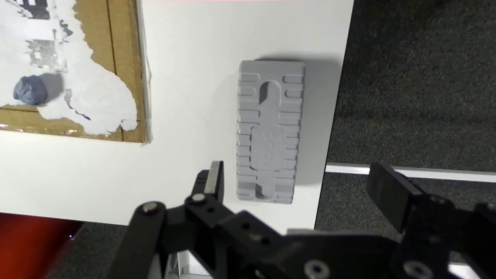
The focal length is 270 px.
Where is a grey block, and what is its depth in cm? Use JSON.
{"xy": [271, 78], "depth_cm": 21.2}
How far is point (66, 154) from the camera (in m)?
0.31
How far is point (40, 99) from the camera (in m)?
0.27
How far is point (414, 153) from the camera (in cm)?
103.8
